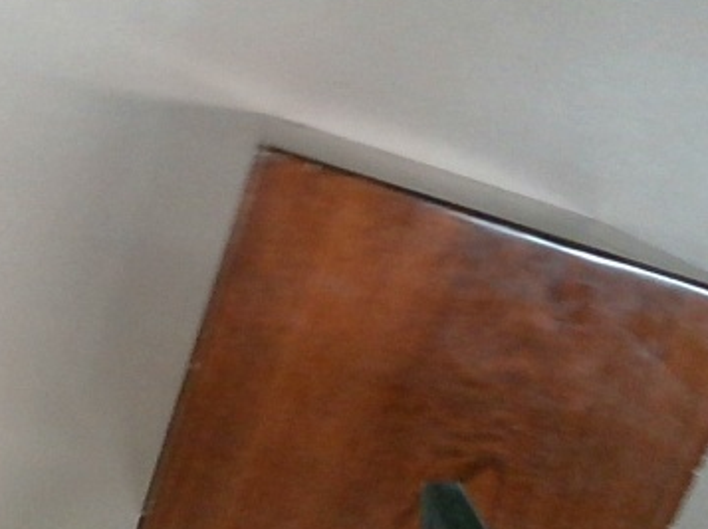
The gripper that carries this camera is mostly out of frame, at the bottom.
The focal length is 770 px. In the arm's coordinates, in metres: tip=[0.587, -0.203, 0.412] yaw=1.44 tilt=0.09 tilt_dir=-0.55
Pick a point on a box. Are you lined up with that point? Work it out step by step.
Box: at (435, 424)
Spot straight below the gripper: (237, 287)
Gap right in the image ≈ 0.097 m
Gap up in the image ≈ -0.072 m
Image right, in the arm's axes = (cos(yaw), sin(yaw)) = (cos(1.44), sin(1.44)) = (0.130, 0.991)
Image up, in the arm's axes = (-sin(yaw), cos(yaw)) = (-0.991, 0.130)
Move = gap right × image right + gap up × image up = 0.097 × (0.130, 0.991) + (-0.072) × (-0.991, 0.130) = (0.084, 0.087) m
Target = tip + move = (0.587, -0.203) + (0.084, 0.087) = (0.671, -0.116) m
Distance to move = √(0.084² + 0.087²) = 0.121 m
Lined up (within 0.02 m)? 0.121 ≥ 0.02, so no
